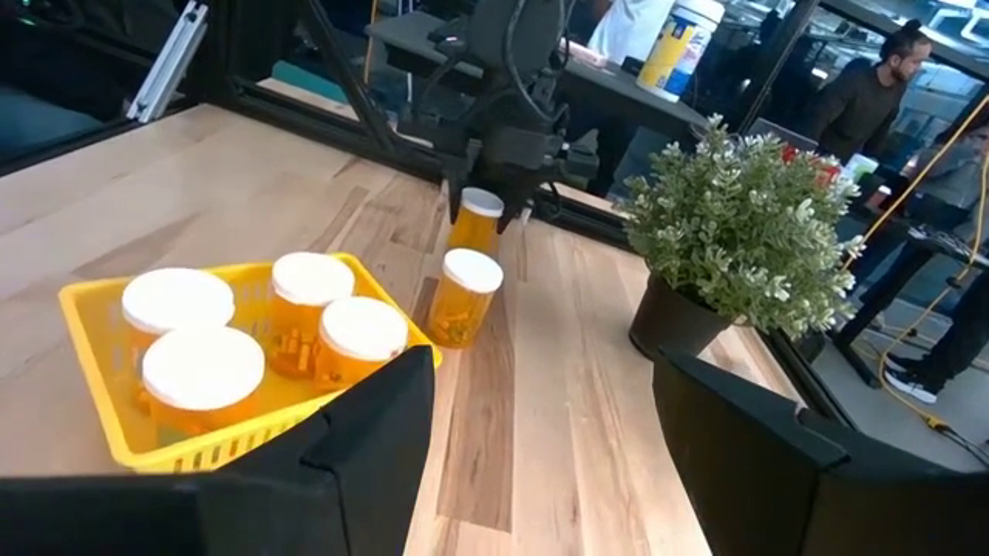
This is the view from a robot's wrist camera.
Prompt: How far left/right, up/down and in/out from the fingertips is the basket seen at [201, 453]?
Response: Left: 12.4 cm, down: 7.1 cm, forward: 5.6 cm.

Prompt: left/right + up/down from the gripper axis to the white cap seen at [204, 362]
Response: Left: 13.8 cm, down: 5.2 cm.

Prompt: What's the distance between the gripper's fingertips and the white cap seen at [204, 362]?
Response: 17.3 cm.

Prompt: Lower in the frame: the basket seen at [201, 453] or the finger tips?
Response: The basket seen at [201, 453].

